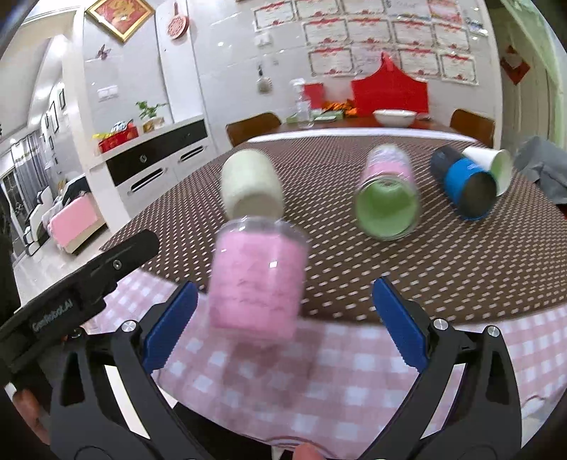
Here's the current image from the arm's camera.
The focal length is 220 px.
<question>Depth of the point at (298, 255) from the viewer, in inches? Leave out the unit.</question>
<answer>5.2</answer>
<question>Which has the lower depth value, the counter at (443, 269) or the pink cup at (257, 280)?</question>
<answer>pink cup</answer>
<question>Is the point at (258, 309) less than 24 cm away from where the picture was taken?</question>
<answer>Yes.</answer>
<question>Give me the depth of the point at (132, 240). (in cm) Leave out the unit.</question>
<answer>11.2</answer>
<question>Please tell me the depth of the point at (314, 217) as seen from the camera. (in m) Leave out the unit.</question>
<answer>0.260</answer>
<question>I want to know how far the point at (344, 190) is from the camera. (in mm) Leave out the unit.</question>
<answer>307</answer>
